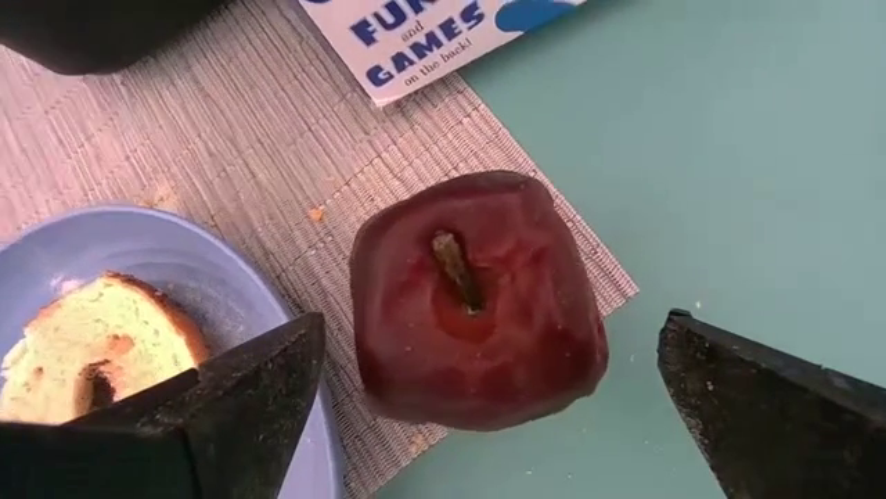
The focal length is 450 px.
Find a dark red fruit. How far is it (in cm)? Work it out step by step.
Pixel: (476, 300)
Edge pixels: (433, 187), (504, 427)
Size in pixels = sqrt((504 - 433)^2 + (427 - 187)^2) = 250 px
Physical size ≈ 5.2 cm
Depth = focal length * physical size / size in pixels = 450 * 5.2 / 250 = 9.4 cm
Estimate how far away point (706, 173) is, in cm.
14.3
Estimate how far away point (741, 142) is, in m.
0.142
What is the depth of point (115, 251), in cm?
17.9
